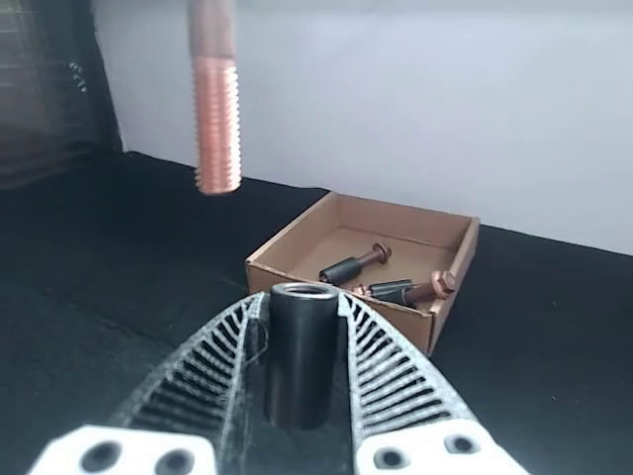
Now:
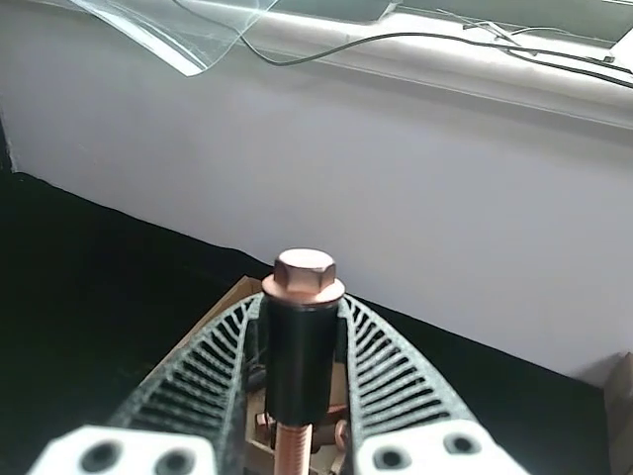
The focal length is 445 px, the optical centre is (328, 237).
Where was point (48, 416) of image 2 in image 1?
[168, 297]
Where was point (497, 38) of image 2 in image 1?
out of view
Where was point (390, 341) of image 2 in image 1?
on the gripper
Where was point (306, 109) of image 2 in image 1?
[375, 28]
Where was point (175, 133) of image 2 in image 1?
[259, 82]
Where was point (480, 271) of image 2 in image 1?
[565, 161]
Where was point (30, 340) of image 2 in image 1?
[148, 251]
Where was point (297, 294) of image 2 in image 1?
moved
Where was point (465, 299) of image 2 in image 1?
[552, 196]
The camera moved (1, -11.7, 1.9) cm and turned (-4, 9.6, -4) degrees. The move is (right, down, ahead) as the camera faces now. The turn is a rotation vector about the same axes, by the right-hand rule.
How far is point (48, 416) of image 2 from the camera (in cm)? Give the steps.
Same point in image 1: (168, 297)
Lens distortion: small
With the camera's turn undone = (168, 297) rotated by (4, -9.6, 4) degrees = (76, 254)
Parallax in y = 254 − 416 = -162 px
Pixels from centre = 254 − 237 = 17 px
Depth = (focal length × move down − pixels from centre × move ahead) ÷ parallax = (445 × (-11.7) − 17 × 1.9) ÷ (-162) = (-5206.5 − 32.3) ÷ (-162) = -5238.8 ÷ (-162) = 32.3 cm
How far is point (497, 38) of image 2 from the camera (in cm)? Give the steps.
Same point in image 1: out of view, so can't triangulate
Depth by eye ≈ 35.1 cm
